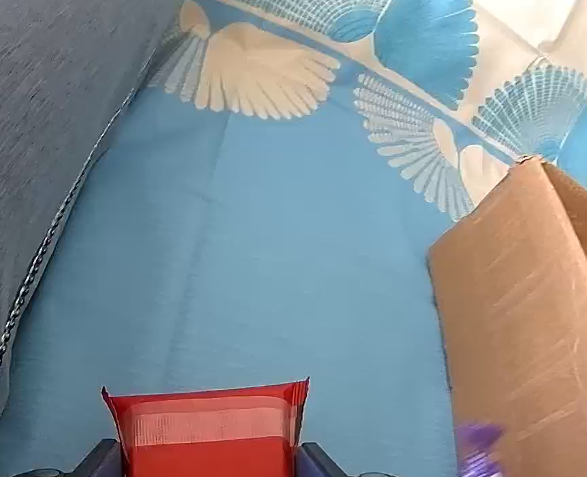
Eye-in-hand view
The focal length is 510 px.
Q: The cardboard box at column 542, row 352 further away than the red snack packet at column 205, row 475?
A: yes
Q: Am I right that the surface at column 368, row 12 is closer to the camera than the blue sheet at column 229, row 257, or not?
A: no
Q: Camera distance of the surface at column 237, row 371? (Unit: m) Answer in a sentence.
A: The depth of the surface at column 237, row 371 is 0.262 m.
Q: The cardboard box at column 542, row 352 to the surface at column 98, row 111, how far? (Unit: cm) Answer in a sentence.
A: Taking depth into account, the cardboard box at column 542, row 352 and the surface at column 98, row 111 are 27.8 cm apart.
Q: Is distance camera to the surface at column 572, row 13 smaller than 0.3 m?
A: no
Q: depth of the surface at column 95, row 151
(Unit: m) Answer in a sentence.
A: The surface at column 95, row 151 appears at a camera distance of 0.293 m.
